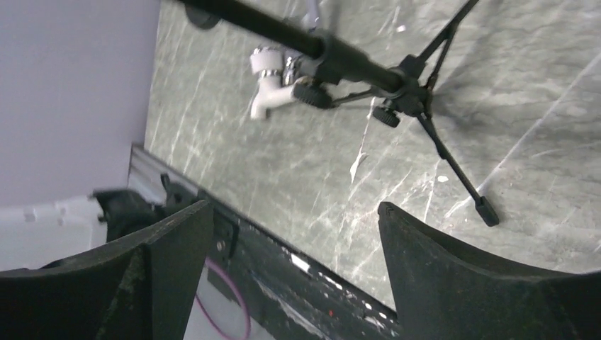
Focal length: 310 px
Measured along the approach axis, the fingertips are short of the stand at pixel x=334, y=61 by 53 mm.
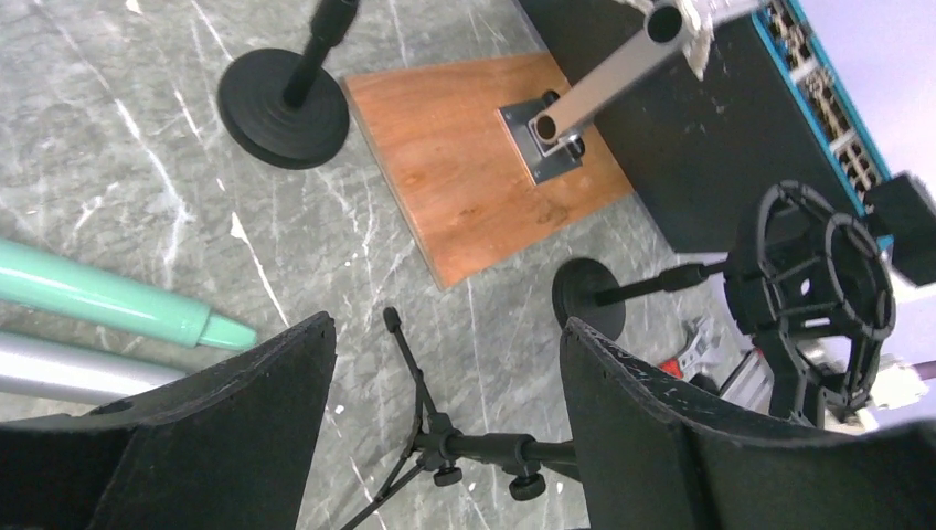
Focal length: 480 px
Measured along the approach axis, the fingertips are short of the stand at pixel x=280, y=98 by 280 mm.
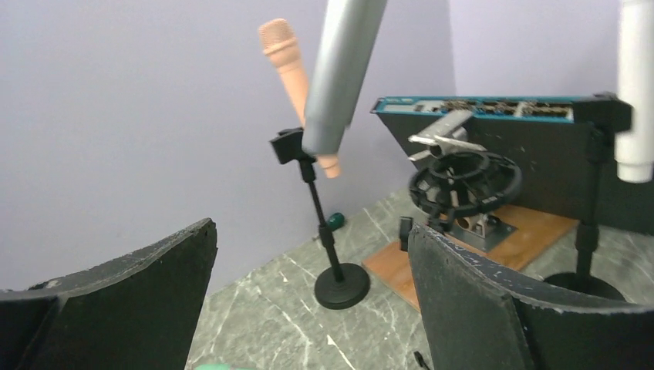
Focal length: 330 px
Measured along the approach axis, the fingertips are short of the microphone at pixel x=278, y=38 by 337 mm.
